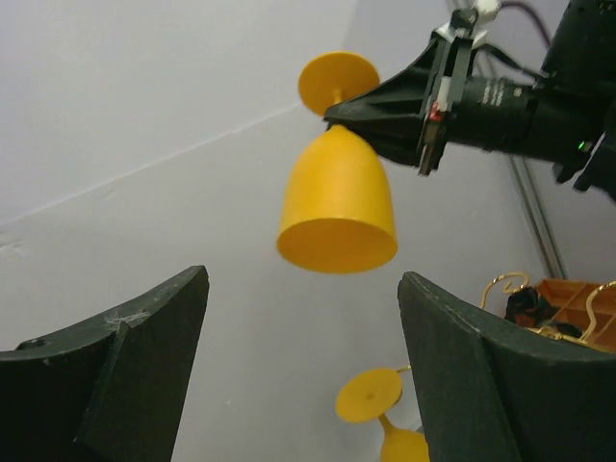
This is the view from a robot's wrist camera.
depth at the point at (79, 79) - 482 millimetres.
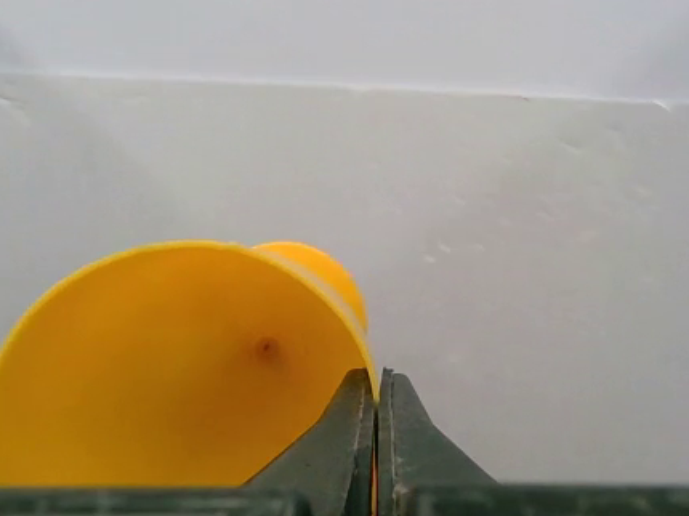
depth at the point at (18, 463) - 130 millimetres.
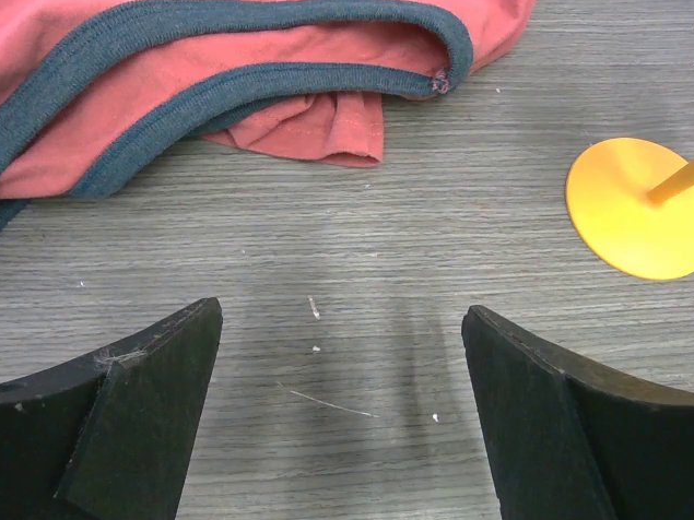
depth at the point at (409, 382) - 175 millimetres.
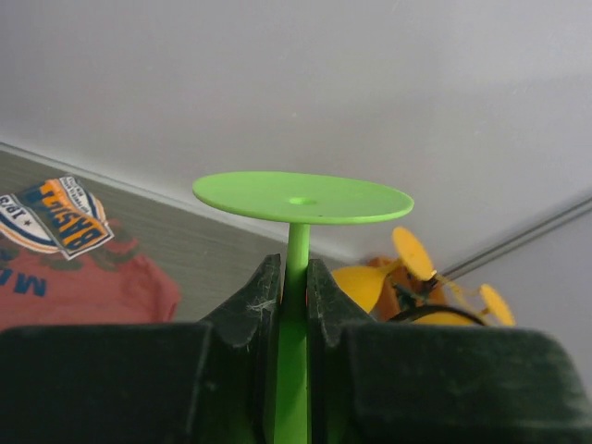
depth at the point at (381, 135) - 576 millimetres.
